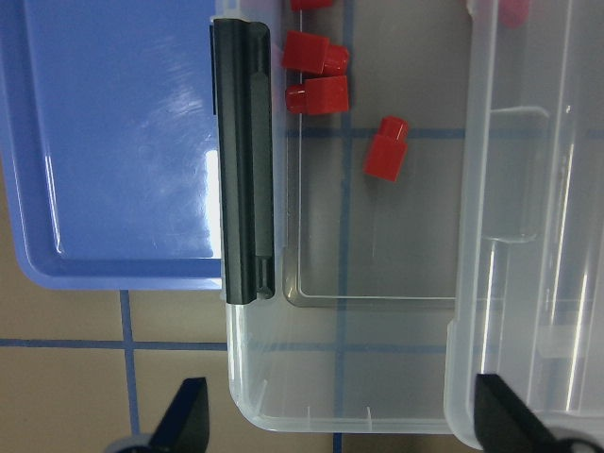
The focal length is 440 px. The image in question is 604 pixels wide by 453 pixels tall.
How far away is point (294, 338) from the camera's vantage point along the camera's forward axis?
19.04 inches

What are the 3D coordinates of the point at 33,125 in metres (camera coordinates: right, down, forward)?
(-0.269, -0.102, 0.433)

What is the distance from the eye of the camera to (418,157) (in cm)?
44.0

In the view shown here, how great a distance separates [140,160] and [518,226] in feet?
1.293

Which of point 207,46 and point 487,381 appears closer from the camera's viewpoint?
point 487,381

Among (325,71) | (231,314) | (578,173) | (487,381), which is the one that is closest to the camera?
(487,381)

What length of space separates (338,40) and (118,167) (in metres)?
0.252

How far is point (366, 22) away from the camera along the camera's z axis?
41.2 cm

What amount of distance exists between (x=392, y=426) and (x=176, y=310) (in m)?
0.268

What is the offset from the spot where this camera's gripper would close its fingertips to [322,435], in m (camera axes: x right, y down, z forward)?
(0.008, 0.184, 0.350)

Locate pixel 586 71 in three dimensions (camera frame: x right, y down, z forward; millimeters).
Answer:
(271, -151, 419)

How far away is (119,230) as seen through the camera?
18.13 inches

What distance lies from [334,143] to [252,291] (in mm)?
203

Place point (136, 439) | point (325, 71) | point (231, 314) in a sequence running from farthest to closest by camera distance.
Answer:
point (136, 439)
point (325, 71)
point (231, 314)

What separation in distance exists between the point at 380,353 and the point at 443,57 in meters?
0.314

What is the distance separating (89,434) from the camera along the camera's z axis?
0.519 meters

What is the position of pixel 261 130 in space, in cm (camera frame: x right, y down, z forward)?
(-2.6, -6.1, 27.2)

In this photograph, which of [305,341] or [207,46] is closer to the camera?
[207,46]

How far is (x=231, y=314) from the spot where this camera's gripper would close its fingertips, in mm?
150

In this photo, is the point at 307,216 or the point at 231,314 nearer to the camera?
the point at 231,314

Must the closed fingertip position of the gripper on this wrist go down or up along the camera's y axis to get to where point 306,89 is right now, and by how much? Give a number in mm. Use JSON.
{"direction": "up", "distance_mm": 182}

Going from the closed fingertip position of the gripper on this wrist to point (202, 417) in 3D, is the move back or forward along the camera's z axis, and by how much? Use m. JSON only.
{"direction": "back", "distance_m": 0.020}

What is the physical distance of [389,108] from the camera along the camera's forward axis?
1.409 ft

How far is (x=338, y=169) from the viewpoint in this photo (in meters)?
0.443

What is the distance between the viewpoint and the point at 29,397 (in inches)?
20.04

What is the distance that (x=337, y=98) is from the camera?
391 millimetres

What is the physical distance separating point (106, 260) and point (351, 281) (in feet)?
0.863
